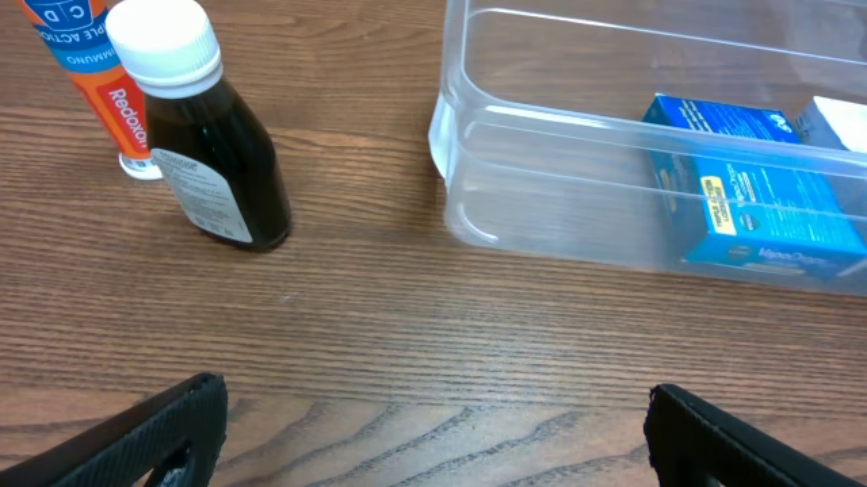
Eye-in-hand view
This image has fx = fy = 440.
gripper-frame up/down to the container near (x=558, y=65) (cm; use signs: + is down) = -5
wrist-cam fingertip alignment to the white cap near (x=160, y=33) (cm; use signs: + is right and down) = [-9, -7]
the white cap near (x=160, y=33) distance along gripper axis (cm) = 8
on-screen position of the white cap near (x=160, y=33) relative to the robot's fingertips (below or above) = above
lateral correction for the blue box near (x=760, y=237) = right
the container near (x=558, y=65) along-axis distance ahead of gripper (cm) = 29
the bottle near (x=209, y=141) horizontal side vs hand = left
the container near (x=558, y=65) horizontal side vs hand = right
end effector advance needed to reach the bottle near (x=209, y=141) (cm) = 9
